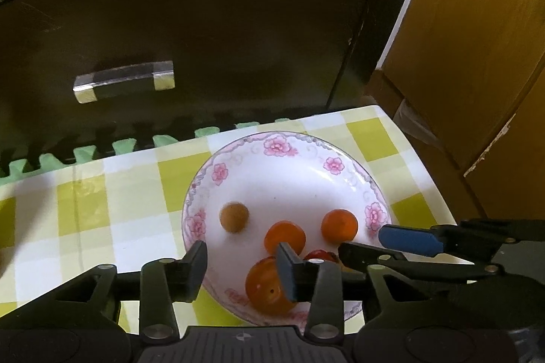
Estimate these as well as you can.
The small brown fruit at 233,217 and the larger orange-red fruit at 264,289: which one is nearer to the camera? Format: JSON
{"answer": "larger orange-red fruit"}
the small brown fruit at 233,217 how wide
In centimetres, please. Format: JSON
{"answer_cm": 2.5}
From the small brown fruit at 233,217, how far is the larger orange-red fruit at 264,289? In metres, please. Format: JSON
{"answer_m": 0.075}
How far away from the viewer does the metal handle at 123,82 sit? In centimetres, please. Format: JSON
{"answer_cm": 21.0}
